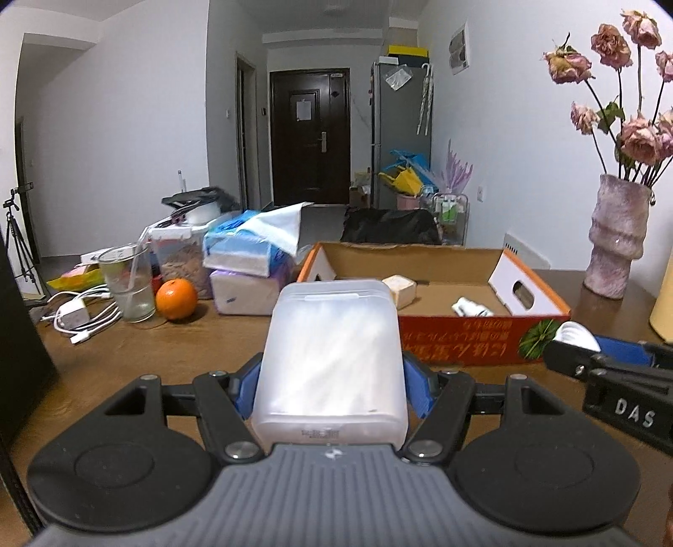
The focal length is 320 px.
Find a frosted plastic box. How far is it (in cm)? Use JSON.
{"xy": [330, 375], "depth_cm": 11.5}
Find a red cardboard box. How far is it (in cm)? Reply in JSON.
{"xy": [440, 289], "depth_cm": 49.8}
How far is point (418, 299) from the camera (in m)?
0.471
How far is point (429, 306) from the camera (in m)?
0.453
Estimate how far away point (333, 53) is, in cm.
364.7
